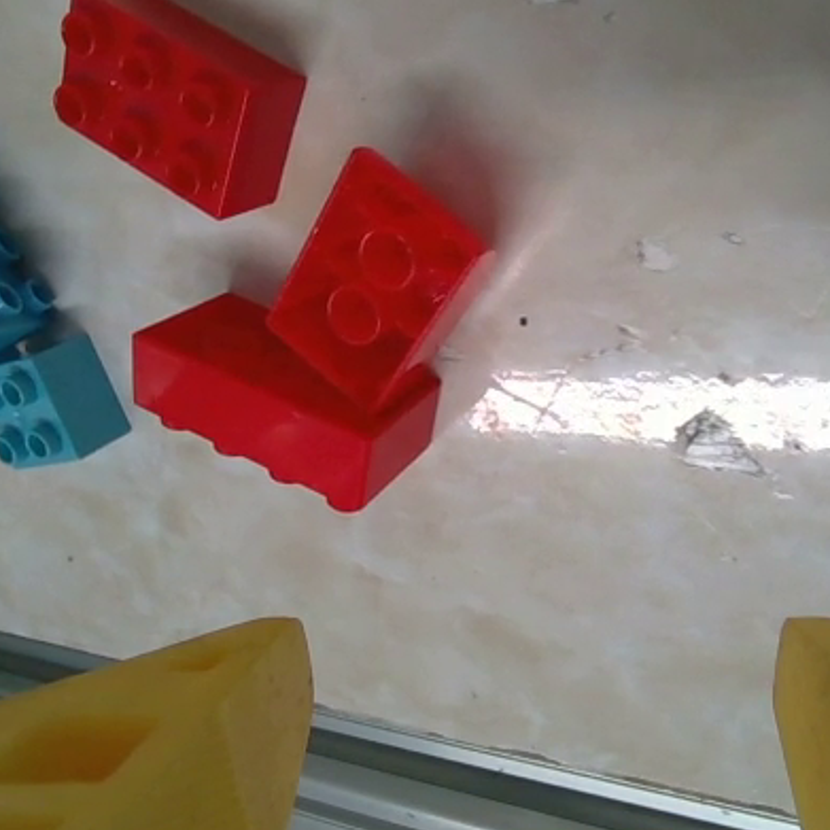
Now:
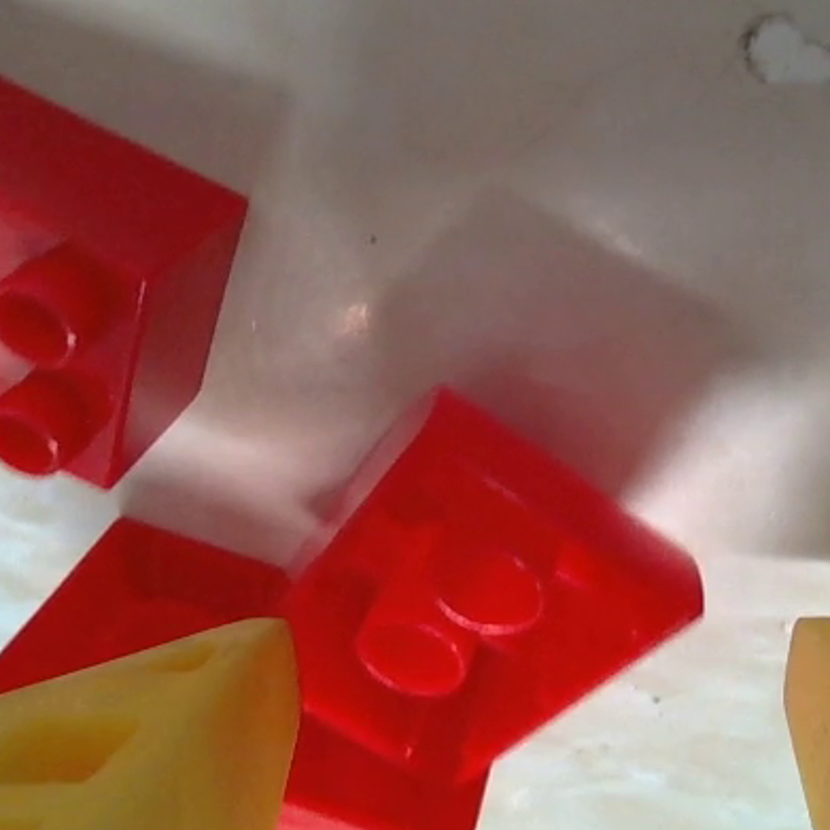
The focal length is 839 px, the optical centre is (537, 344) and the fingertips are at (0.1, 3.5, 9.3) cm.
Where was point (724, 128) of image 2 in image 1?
[515, 28]
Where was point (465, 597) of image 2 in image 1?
[379, 268]
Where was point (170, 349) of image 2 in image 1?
[260, 145]
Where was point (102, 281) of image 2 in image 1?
[227, 87]
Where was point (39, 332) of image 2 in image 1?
[198, 112]
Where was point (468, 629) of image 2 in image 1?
[381, 293]
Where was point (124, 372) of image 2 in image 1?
[234, 144]
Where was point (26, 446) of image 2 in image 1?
[186, 180]
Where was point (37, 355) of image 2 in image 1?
[196, 122]
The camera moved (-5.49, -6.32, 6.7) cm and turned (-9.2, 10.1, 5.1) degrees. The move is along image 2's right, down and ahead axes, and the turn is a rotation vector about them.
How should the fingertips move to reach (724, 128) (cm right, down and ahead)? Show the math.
Match in image 1: (515, 28)
Lens distortion: small
With the camera's turn undone = (515, 28) rotated by (9.2, -10.1, -5.1) degrees = (319, -137)
Parallax in x = 319 − 724 = -405 px
Pixels from centre = 319 − 537 = -218 px
Depth = (focal length × move right − pixels from centre × move ahead) / parallax = (839 × (-5.49) − (-218) × 6.7) / (-405) = (-4606.11 − (-1460.6)) / (-405) = -3145.51 / (-405) = 7.8 cm
Right of the camera = (x − centre x) × depth / focal length = (724 − 537) × 7.8 / 839 = 1.7 cm
Down from the camera = (y − centre y) × depth / focal length = (128 − 344) × 7.8 / 839 = -2.0 cm
Offset = (right, down, depth) − fingertips = (1.7, -2.0, 7.8) − (0.1, 3.5, 9.3) = (1.6, -5.5, -1.5) cm
Would closing now pinch that exact spot? no
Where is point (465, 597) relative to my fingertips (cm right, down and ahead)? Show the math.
Match in image 1: (379, 268)
Lens distortion: small
With the camera's turn undone = (379, 268) rotated by (9.2, -10.1, -5.1) degrees = (199, 144)
Parallax in y = 144 − 597 = -453 px
Pixels from centre = 144 − 344 = -200 px
Depth = (focal length × move down − pixels from centre × move ahead) / parallax = (839 × (-6.32) − (-200) × 6.7) / (-453) = (-5302.48 − (-1340)) / (-453) = -3962.48 / (-453) = 8.7 cm
Right of the camera = (x − centre x) × depth / focal length = (465 − 537) × 8.7 / 839 = -0.7 cm
Down from the camera = (y − centre y) × depth / focal length = (597 − 344) × 8.7 / 839 = 2.6 cm
Offset = (right, down, depth) − fingertips = (-0.7, 2.6, 8.7) − (0.1, 3.5, 9.3) = (-0.8, -0.9, -0.6) cm
Would closing now pinch that exact spot? maybe
